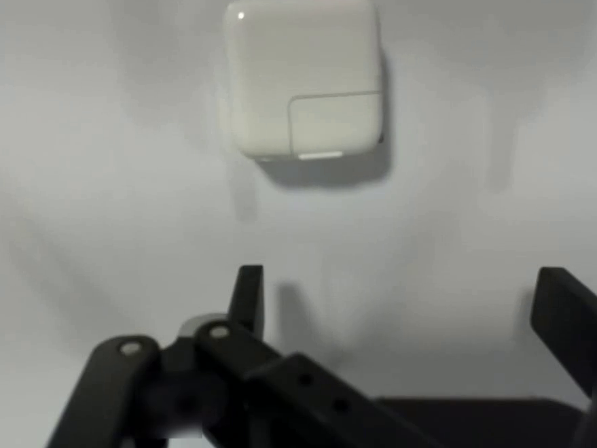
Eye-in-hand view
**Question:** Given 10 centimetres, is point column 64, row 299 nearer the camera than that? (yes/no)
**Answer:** no

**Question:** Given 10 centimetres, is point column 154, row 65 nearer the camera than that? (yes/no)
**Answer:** no

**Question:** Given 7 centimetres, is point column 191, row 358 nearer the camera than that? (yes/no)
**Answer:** no

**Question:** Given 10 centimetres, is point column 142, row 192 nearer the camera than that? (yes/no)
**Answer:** no

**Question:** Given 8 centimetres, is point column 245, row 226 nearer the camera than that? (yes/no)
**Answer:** no

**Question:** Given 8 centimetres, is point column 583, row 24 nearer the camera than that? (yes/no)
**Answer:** no

